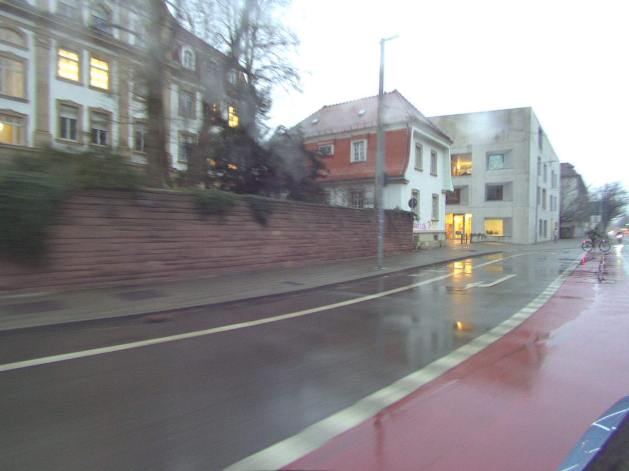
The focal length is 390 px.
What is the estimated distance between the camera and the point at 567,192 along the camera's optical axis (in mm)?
73340

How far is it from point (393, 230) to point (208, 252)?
12.3 m

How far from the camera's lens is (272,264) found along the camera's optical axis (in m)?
13.5

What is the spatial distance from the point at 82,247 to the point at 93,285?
2.91 feet

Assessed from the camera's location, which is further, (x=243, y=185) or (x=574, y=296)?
(x=243, y=185)

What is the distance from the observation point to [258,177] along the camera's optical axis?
17356 millimetres

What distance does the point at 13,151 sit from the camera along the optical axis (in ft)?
26.0

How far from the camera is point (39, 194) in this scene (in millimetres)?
7942

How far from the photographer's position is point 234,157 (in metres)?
15.8

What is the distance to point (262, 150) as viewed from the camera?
16.2m

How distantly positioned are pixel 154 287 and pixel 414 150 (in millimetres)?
20678

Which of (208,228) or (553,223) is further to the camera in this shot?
(553,223)

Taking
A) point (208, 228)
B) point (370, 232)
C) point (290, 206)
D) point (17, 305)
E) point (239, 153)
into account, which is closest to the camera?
point (17, 305)

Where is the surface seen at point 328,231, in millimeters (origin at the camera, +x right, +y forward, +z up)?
(576, 16336, 154)

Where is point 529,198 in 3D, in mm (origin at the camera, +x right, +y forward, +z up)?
(21746, 40936, 3603)

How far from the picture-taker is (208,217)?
37.0ft

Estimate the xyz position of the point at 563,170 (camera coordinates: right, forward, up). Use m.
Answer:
(38.95, 63.61, 9.90)

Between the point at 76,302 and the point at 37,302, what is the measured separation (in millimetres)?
741

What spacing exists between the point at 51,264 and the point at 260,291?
4.69 m

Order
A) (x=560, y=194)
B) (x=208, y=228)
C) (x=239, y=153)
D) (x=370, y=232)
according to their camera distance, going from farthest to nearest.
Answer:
1. (x=560, y=194)
2. (x=370, y=232)
3. (x=239, y=153)
4. (x=208, y=228)

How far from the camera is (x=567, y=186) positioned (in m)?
73.3

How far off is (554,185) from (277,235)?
5436cm

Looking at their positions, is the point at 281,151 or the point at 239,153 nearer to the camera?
the point at 239,153
